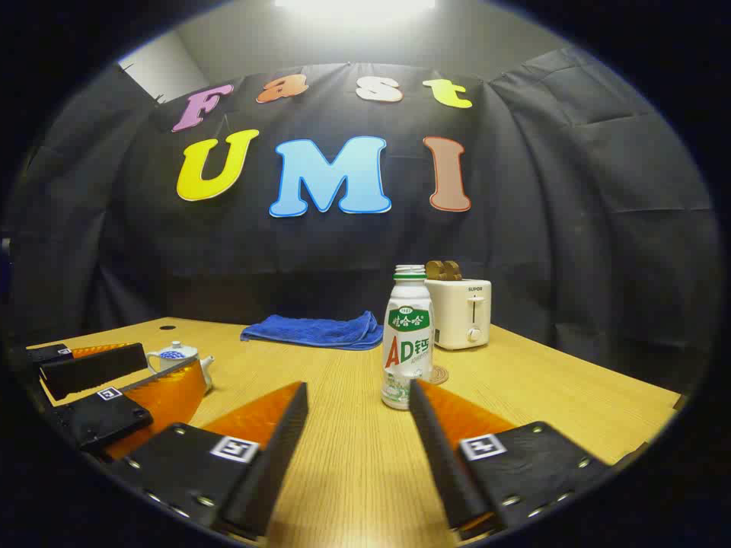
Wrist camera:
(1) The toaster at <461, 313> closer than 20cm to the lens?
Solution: No.
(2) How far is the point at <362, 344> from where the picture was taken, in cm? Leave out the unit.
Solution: 51.3
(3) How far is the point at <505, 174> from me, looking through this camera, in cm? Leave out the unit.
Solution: 68.0
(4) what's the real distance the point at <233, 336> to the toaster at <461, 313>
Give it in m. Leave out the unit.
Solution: 0.546
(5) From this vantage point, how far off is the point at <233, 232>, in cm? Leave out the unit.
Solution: 63.7
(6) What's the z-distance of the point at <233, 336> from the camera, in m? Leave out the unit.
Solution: 0.540
